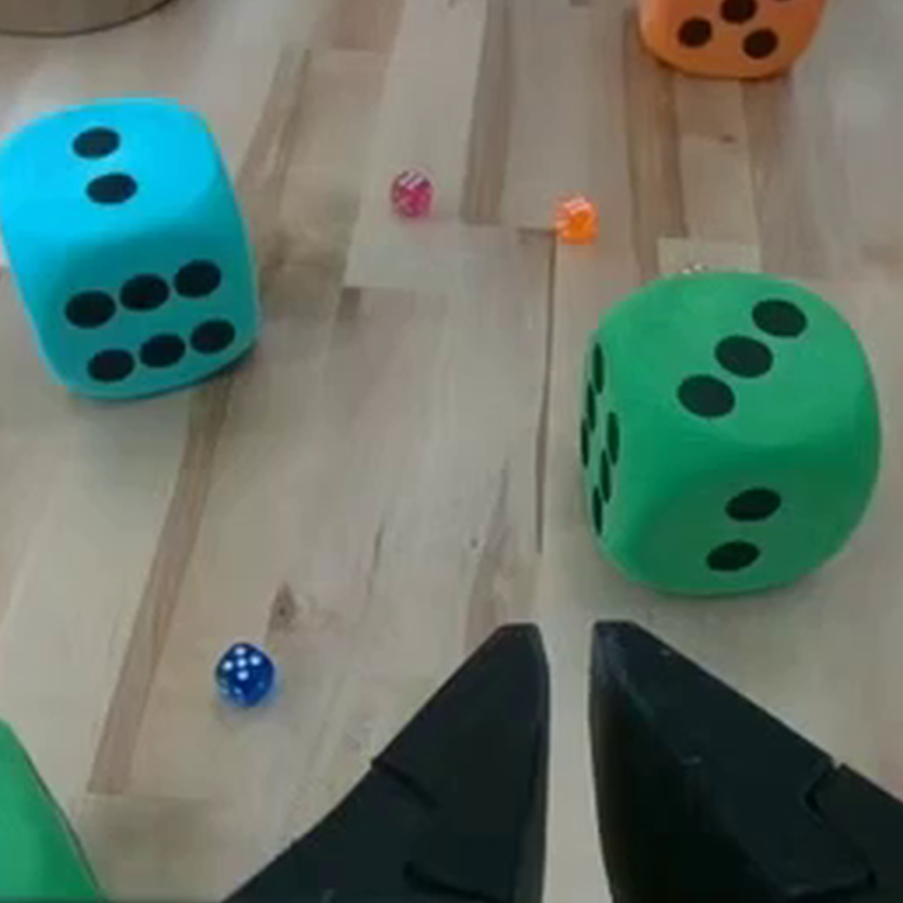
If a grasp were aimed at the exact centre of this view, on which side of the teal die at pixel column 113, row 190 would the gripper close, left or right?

right

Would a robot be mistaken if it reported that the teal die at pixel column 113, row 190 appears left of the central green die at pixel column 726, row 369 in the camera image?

no

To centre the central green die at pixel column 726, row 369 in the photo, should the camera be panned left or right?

right

